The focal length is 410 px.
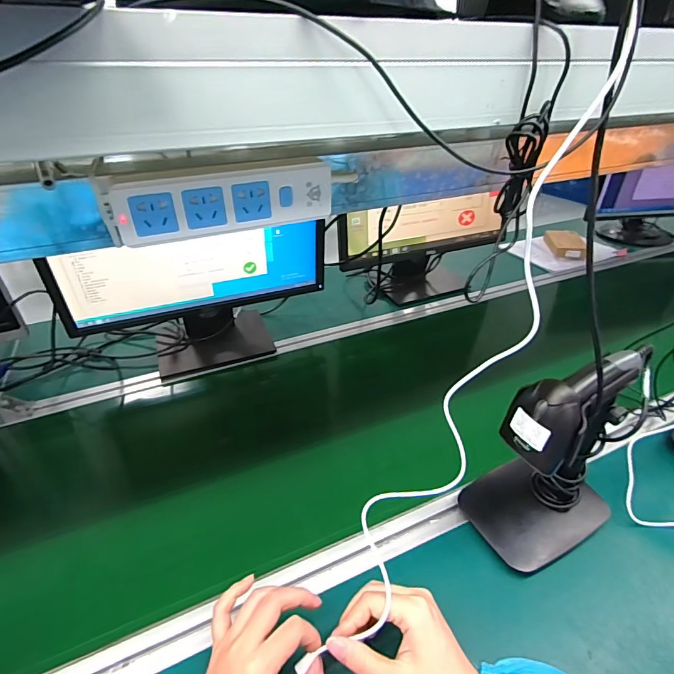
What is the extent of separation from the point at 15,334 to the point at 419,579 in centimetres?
82.8

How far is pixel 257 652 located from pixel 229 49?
1.377 feet

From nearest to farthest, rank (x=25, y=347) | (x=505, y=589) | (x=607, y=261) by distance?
(x=505, y=589) → (x=25, y=347) → (x=607, y=261)

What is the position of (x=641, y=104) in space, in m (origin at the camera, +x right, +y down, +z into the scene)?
(0.396, -0.302, 0.540)

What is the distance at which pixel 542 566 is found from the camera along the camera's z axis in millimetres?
477

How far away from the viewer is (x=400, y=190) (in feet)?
1.57

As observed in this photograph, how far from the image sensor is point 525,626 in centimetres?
44.0

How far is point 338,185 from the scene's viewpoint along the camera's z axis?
44.0cm

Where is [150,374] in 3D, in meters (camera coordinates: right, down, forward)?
(-0.354, 0.071, 0.787)

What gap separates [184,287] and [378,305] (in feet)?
1.48

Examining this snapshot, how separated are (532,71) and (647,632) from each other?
21.65 inches

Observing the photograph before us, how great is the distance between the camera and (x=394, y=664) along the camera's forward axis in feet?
1.13

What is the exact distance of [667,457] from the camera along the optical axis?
23.93 inches

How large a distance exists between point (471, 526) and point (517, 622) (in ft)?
0.34

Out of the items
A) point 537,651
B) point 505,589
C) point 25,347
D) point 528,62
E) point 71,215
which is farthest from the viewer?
point 25,347

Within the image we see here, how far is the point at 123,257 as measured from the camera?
26.87 inches

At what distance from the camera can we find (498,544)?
500 millimetres

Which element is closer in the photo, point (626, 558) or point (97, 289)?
point (626, 558)

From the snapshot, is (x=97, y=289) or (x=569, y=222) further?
(x=569, y=222)

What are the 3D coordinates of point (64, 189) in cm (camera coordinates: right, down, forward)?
(-22.1, -12.0, 33.6)

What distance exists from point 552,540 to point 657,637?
121 mm

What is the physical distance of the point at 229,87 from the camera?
0.22m

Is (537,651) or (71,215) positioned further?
(537,651)
